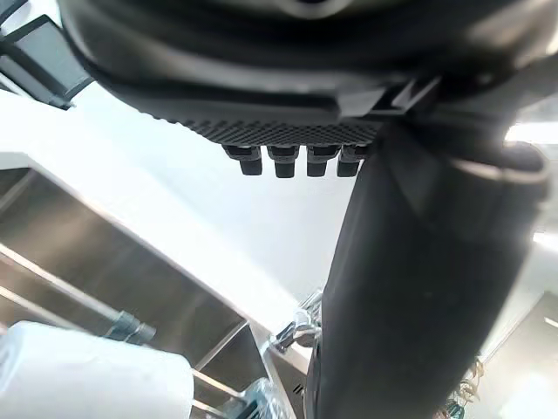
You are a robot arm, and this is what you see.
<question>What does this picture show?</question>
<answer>It shows a close view past large black gripper parts toward a bright white surface, with metal rods and a white rounded object at the lower left.</answer>
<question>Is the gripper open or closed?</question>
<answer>It's not clear from this view.</answer>
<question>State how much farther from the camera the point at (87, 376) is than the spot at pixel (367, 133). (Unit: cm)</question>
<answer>10.4</answer>
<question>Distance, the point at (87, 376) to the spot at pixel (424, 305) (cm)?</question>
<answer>21.3</answer>
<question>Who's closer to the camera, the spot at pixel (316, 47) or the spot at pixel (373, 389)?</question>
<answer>spot at pixel (316, 47)</answer>
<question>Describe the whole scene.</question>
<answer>Black parts of the gripper fill the top and right of a tilted, brightly lit indoor view. Behind them are a white surface and a brownish-grey area crossed by shiny metal rods, with a white rounded object at the lower left. Some clear, shiny items sit near the bottom, and bright lights show at the right edge.</answer>
